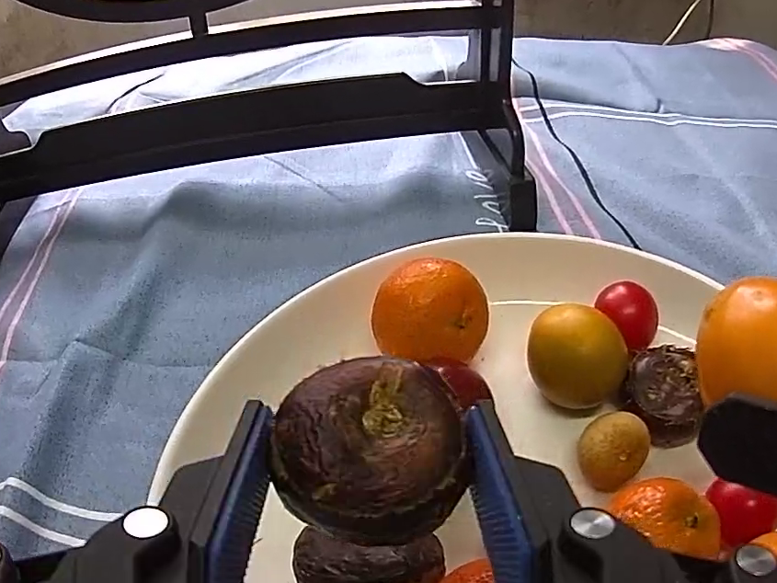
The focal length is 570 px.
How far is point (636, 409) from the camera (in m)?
0.187
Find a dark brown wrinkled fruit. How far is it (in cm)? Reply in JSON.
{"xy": [371, 462], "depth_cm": 10.0}
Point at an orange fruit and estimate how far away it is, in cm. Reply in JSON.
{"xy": [428, 314], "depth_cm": 20.0}
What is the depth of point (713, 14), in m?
0.881
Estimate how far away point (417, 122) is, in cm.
33.8
